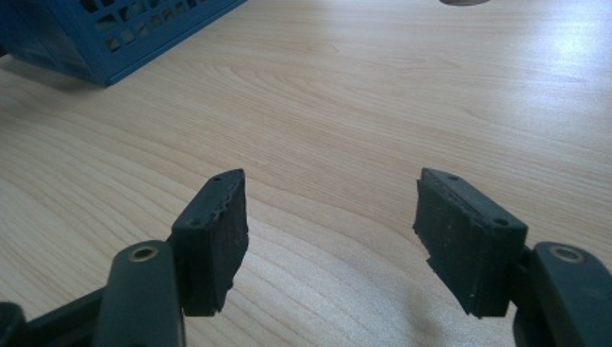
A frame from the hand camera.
Where along the depth axis is point (316, 87), counting from the camera? 241 mm
Does point (289, 253) sit beyond the 90 mm mark from the camera? Answer yes or no. yes
Could you figure out which of point (153, 146) and point (416, 292) is farther away? point (153, 146)
Point (339, 217) closer than point (91, 184)? Answer yes or no. yes
For this image, is point (176, 156) less than 500 mm away from the camera? Answer yes or no. yes
Estimate, in the real 3D scene, the distance from point (153, 146) to point (289, 253). 140 mm
